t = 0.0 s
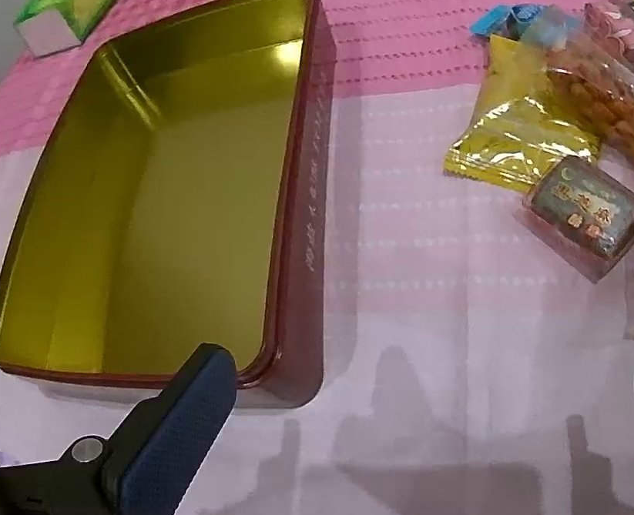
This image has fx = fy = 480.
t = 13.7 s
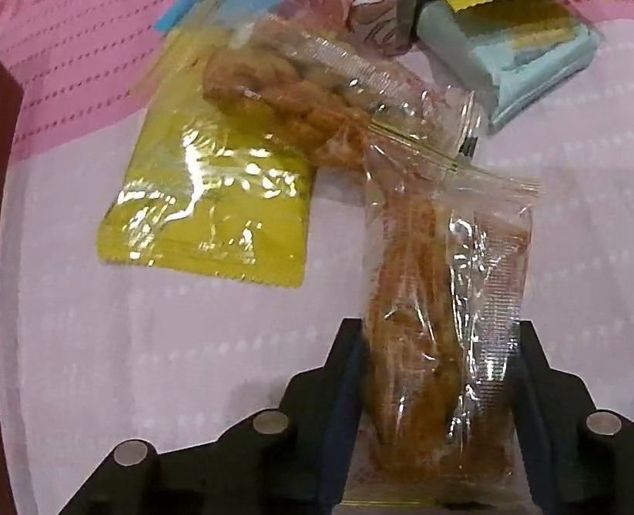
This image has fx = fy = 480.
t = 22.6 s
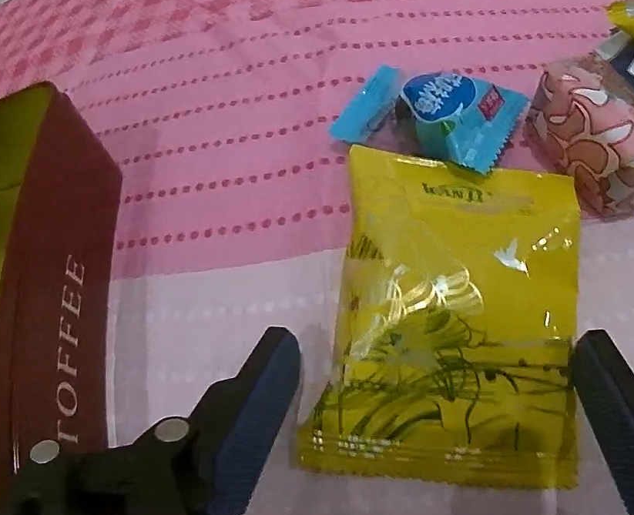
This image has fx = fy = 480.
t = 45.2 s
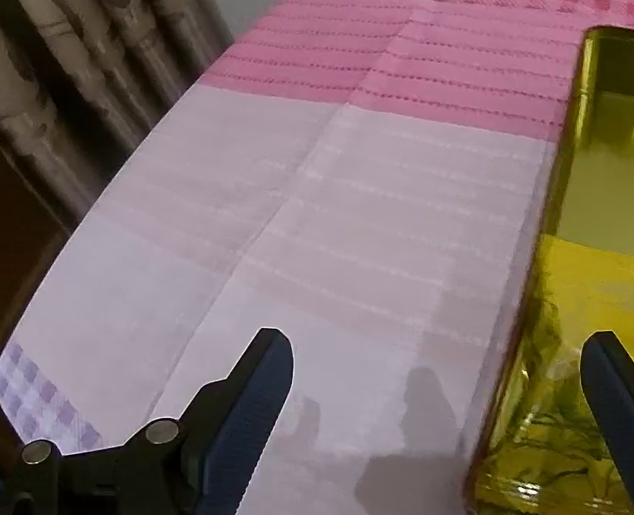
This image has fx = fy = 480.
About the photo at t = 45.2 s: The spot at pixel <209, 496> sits 7.3 cm from the camera.
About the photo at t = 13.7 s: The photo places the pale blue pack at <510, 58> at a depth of 13.7 cm.
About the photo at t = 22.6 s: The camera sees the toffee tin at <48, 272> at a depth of 12.8 cm.
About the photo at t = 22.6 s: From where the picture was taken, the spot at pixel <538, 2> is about 18.7 cm away.
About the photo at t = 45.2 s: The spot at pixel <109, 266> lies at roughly 28.5 cm from the camera.
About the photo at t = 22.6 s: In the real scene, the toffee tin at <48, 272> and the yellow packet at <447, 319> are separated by 11.6 cm, point to point.
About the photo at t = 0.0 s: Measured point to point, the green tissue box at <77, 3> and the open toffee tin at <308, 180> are 40.2 cm apart.
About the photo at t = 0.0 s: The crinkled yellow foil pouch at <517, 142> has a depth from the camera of 20.6 cm.
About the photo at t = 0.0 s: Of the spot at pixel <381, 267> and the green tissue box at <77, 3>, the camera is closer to the spot at pixel <381, 267>.
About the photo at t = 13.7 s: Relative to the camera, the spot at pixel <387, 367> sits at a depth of 10.3 cm.
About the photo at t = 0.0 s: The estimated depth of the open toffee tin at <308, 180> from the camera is 21.1 cm.
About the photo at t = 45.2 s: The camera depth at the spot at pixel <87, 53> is 62.0 cm.
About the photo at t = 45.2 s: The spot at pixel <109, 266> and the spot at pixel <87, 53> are 50.7 cm apart.
